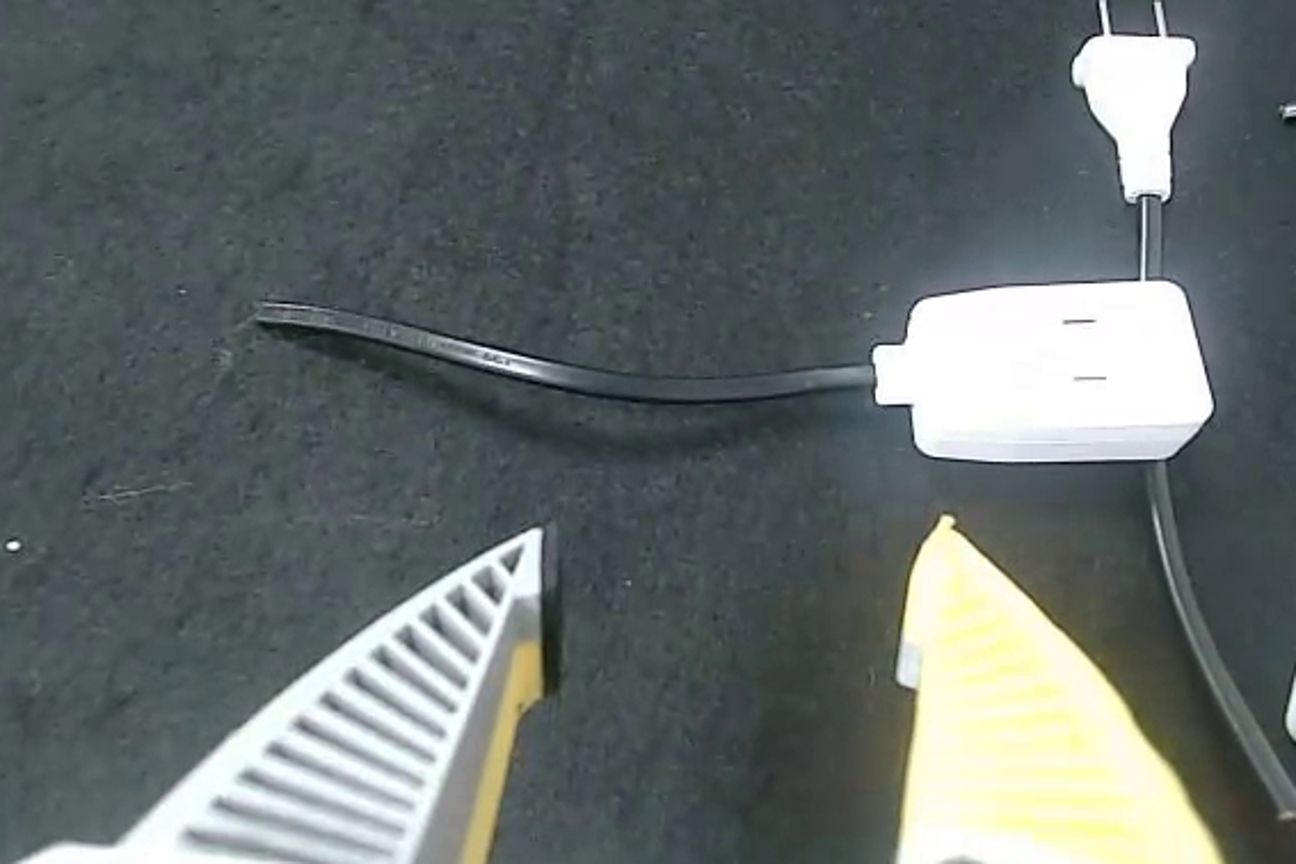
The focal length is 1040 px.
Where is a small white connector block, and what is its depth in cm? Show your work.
Position in the image: (1059, 371)
Edges: (876, 371), (1205, 371)
Size in the image = 1205 - 876 = 329 px
Actual size ~ 5.7 cm
Distance from the camera = focal length * actual size / size in the image = 1040 * 5.7 / 329 = 18.0 cm
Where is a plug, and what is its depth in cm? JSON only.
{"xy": [1130, 74], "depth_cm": 23.2}
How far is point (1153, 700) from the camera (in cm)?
18.4
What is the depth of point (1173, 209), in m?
0.228
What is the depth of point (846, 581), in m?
0.194
